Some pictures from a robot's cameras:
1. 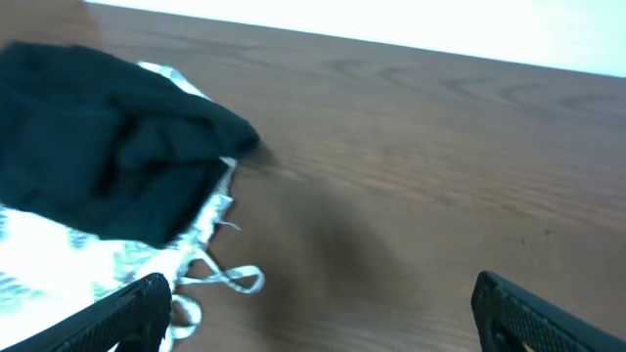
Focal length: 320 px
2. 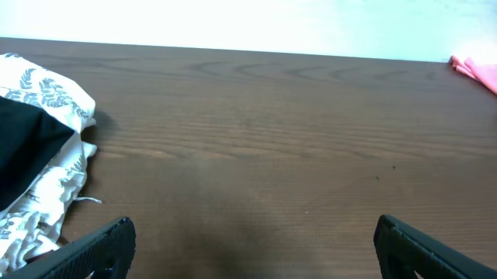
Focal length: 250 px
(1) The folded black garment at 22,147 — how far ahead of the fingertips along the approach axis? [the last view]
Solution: about 107 millimetres
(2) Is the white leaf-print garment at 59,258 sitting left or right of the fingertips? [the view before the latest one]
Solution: left
